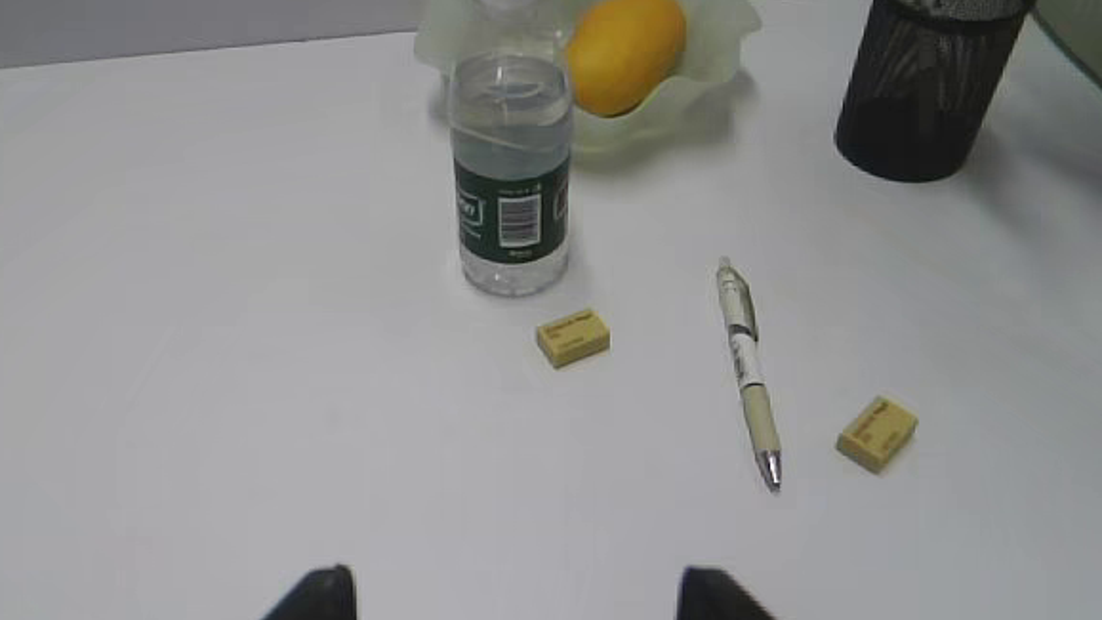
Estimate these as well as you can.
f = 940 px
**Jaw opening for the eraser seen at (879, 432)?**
About 0.021m.

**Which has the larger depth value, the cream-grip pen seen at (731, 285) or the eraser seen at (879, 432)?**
That would be the cream-grip pen.

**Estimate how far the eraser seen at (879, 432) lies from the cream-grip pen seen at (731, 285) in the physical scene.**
0.112m

